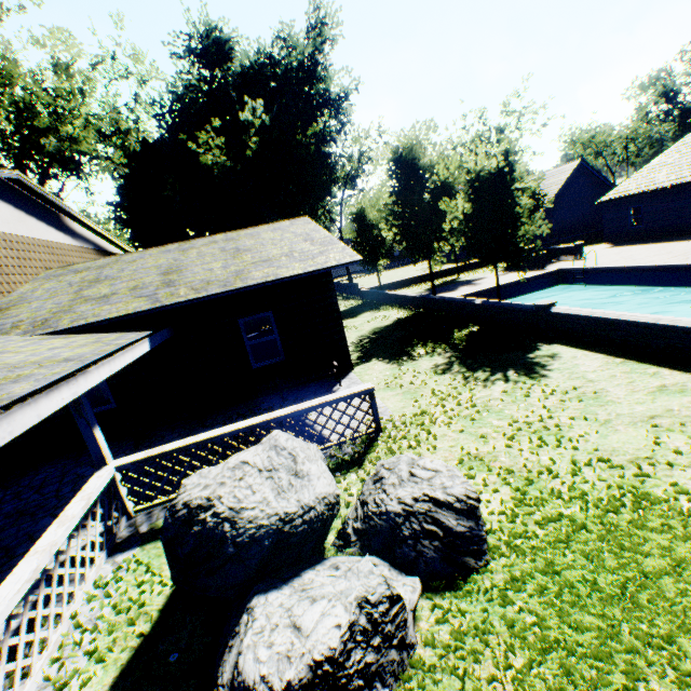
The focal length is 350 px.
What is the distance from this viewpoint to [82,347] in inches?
249

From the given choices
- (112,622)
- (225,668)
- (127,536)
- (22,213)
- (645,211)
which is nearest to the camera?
(225,668)

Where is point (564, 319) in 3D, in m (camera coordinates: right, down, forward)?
(6.25, -0.76, 9.88)

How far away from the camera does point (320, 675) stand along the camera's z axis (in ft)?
8.86

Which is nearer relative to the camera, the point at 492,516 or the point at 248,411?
the point at 492,516

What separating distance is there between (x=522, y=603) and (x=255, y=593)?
8.63 ft

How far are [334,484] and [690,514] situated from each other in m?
4.07

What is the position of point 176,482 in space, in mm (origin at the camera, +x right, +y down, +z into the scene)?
(-3141, 2539, 6422)

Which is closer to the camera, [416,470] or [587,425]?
[416,470]

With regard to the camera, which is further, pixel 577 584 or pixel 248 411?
pixel 248 411

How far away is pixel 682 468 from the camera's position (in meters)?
4.55

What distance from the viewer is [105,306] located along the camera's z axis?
890 cm

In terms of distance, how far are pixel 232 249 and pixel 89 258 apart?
10308 millimetres

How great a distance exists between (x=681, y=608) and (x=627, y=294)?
19.9 m

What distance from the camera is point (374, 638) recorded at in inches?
119

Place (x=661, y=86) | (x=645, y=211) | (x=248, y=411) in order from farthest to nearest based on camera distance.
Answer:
1. (x=661, y=86)
2. (x=645, y=211)
3. (x=248, y=411)

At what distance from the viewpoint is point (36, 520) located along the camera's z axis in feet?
22.6

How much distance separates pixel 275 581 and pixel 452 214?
12.4m

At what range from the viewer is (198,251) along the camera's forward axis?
42.1 feet

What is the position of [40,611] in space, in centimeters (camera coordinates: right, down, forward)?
(-352, 307, 399)

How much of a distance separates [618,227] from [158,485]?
34869mm

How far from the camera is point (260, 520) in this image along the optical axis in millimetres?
3699

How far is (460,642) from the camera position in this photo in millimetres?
3131
